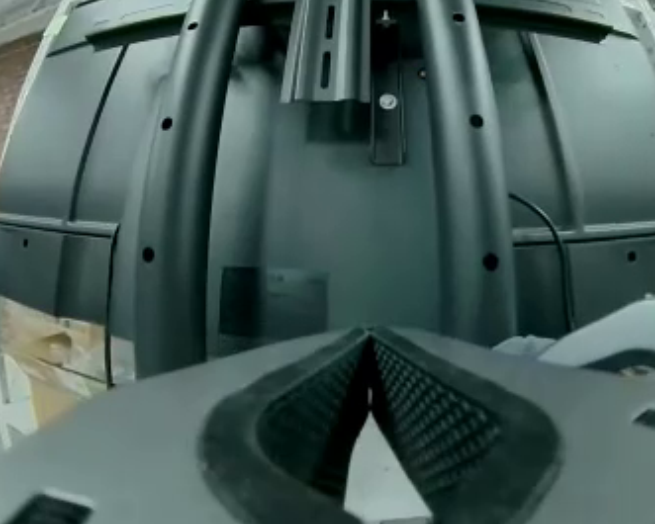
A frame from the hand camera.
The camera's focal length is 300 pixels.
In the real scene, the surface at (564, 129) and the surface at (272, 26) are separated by 35.3 centimetres, point to point.
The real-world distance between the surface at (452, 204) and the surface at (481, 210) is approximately 1.8 centimetres.
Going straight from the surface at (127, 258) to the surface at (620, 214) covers 53.5 centimetres.
